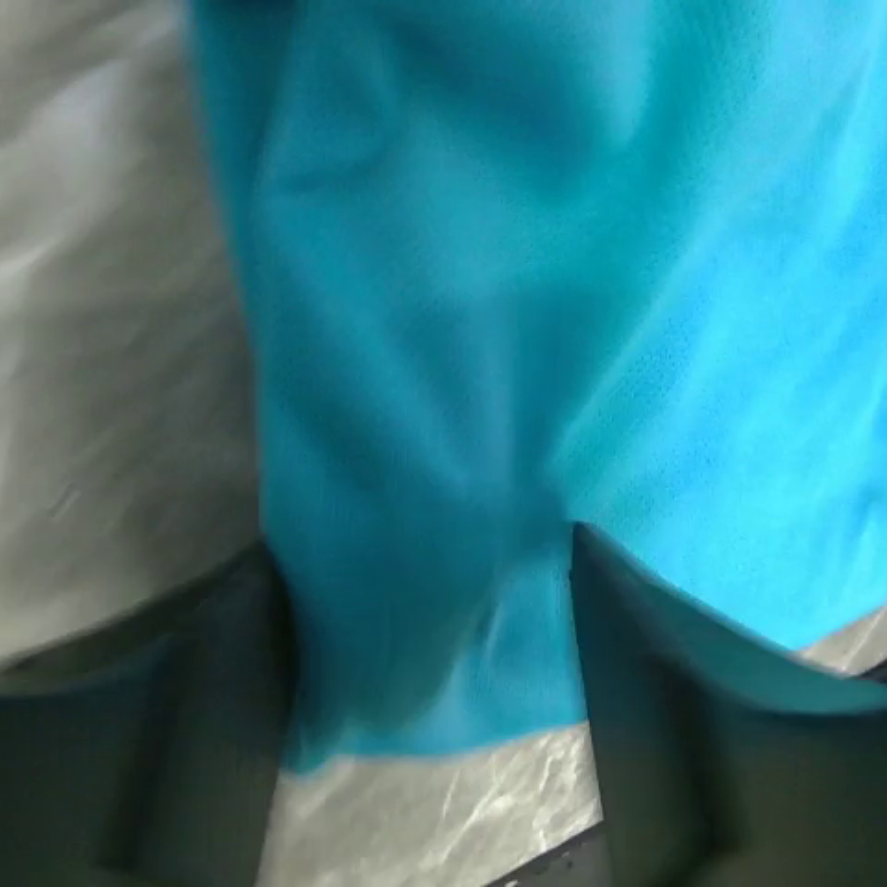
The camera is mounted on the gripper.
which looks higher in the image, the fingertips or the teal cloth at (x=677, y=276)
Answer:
the teal cloth at (x=677, y=276)
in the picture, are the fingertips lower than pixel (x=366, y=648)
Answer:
no
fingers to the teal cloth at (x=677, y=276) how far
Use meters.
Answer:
0.068 m
